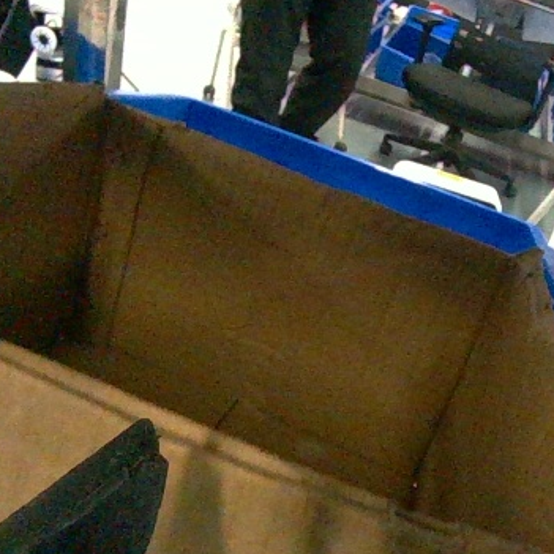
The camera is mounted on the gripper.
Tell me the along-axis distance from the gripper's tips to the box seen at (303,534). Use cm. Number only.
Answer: 1.4
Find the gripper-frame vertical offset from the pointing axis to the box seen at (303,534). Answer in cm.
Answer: down: 3.8
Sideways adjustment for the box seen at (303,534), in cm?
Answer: left: 2.3
